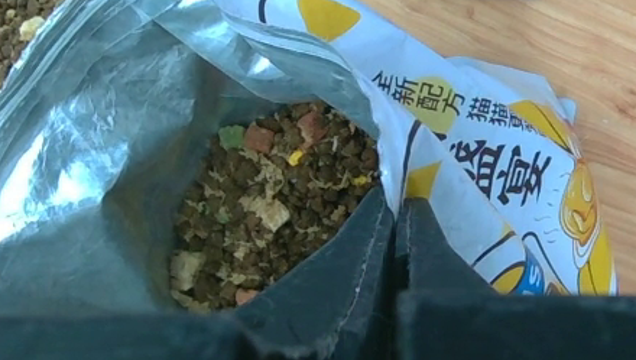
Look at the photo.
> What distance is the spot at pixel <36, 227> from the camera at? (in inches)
9.1 inches
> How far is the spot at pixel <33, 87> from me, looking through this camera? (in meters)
0.214 meters
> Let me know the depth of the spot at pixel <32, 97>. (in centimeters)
21.5 centimeters
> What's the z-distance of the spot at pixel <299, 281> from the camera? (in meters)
0.095 meters
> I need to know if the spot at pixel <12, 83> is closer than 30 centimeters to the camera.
Yes
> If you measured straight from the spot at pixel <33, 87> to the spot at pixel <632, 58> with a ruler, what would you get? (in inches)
14.2 inches
